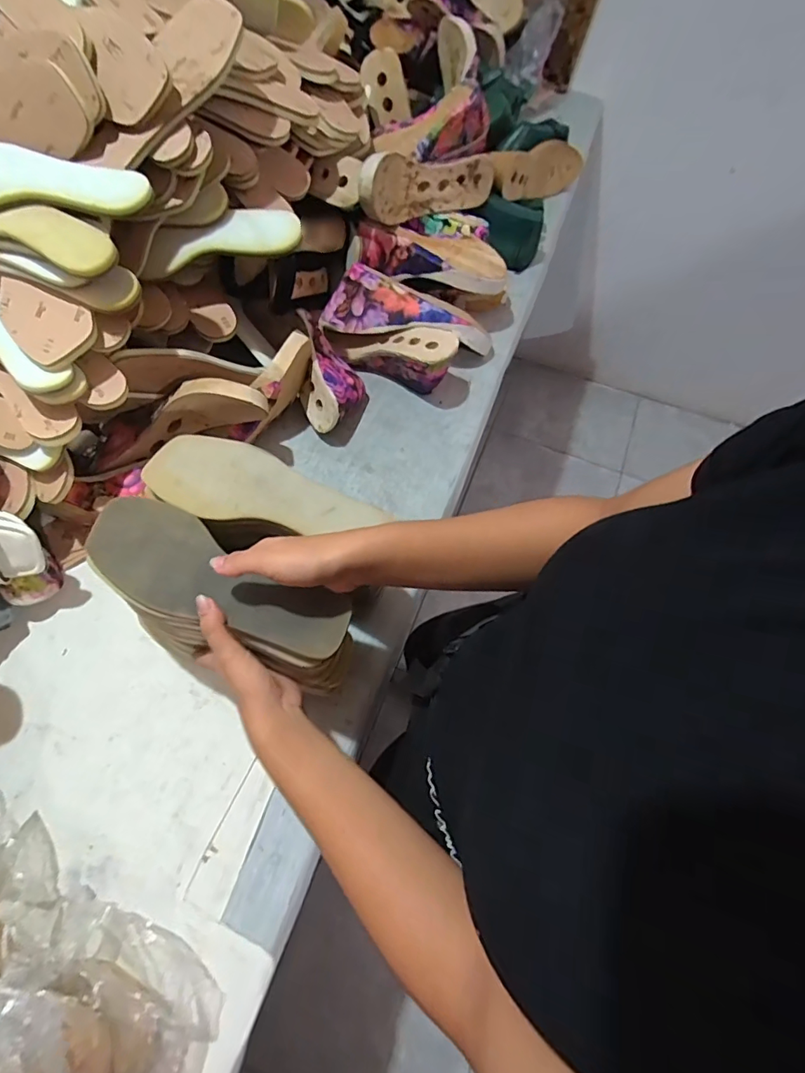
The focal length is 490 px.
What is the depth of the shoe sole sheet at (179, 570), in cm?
41.4
